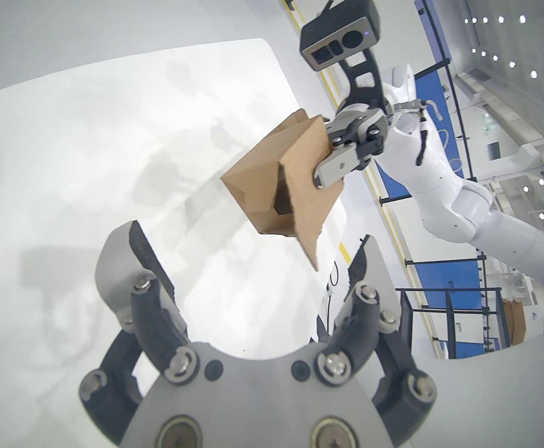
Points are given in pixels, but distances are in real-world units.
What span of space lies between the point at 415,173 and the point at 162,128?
40.0 cm

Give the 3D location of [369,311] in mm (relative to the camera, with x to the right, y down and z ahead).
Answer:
(41, 32, 75)

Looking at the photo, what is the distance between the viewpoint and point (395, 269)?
3098 mm

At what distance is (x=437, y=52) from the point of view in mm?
1866

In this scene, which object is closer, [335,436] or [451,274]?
[335,436]

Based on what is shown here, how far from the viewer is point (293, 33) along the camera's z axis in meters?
2.084

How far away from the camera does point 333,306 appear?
5.548ft

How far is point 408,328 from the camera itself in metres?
1.675

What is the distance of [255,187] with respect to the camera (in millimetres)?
178

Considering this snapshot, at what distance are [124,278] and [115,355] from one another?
0.028 meters

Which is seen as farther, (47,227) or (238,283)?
(238,283)

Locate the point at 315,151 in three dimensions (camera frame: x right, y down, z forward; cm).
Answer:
(5.0, -6.7, 17.8)

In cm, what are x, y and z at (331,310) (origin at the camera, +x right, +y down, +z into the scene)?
(59.0, 68.1, 165.4)

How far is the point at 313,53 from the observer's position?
0.610ft

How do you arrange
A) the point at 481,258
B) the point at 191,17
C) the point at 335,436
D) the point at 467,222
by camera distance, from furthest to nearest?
the point at 481,258, the point at 191,17, the point at 467,222, the point at 335,436

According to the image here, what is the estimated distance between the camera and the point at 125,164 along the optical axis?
0.233 metres

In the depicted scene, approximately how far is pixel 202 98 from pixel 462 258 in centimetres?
421.8

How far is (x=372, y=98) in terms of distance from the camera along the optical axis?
0.237 m

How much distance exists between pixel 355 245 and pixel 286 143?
229.3cm

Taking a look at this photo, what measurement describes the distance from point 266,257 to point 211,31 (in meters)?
1.598

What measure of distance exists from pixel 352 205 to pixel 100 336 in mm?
2567

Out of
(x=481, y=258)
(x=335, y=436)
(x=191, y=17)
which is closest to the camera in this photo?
(x=335, y=436)

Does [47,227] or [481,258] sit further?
[481,258]
